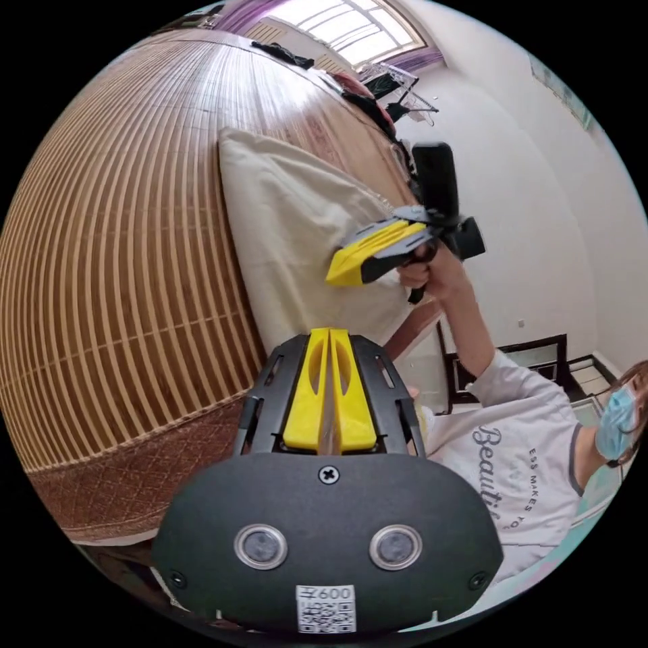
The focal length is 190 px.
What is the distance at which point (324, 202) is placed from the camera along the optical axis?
324 mm

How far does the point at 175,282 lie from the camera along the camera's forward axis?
0.159 metres

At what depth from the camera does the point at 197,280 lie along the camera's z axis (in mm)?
178

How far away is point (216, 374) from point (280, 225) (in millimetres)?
216

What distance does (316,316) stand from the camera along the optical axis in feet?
0.906

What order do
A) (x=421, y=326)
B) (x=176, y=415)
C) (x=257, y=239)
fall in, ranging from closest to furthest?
1. (x=176, y=415)
2. (x=257, y=239)
3. (x=421, y=326)

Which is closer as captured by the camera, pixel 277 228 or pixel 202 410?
pixel 202 410

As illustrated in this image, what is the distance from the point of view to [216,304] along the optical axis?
0.634ft

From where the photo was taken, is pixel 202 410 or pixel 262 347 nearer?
pixel 202 410

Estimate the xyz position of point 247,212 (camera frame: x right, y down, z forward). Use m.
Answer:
(-0.106, -0.159, 0.213)

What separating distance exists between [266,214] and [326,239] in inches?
4.15

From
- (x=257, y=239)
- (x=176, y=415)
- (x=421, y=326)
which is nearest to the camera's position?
(x=176, y=415)

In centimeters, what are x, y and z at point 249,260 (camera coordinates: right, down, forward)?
(-9.5, -8.7, 21.5)

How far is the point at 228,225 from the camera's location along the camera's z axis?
212 millimetres

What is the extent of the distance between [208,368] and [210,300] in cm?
7.5

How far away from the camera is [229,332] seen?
0.201 meters

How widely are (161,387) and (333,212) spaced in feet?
1.280

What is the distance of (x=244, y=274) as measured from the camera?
0.216 metres

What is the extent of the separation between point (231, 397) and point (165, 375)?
0.076m

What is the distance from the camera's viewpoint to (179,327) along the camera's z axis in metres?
0.159

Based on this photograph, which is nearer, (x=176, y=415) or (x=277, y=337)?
(x=176, y=415)

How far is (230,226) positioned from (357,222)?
0.915 feet

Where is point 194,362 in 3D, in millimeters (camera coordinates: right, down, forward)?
(-135, 32, 166)
